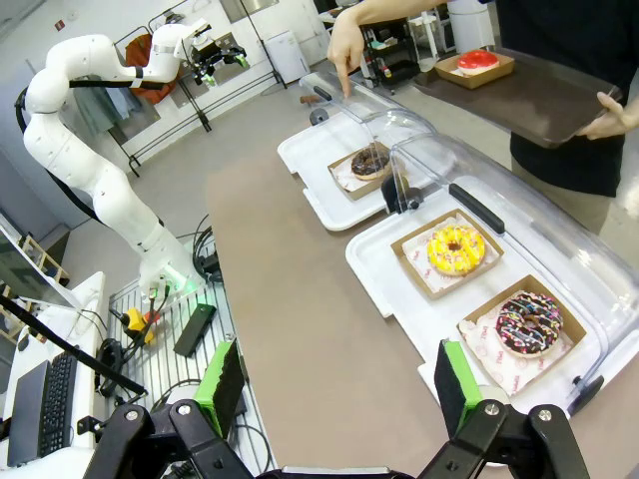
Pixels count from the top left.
Q: Tell me if the spot at pixel (461,32) is beyond 100 centimeters from the camera.
A: Yes.
Q: Which of the spot at pixel (389,42) or the spot at pixel (289,399) is the shorter distance from the camera?
A: spot at pixel (289,399)
Q: How far away does the spot at pixel (252,299) sit from the point where this was shot? In cm, please. A rough figure will do. Leave out the unit.
A: 68
Q: Q: distance between the spot at pixel (289,399) and the spot at pixel (586,403)? In cm, please. A rough figure will do. Leave out the unit.
A: 42
Q: How far back from the lens is the spot at pixel (586,403)? In cm, please. A rough figure will do. Leave out the unit.
A: 31
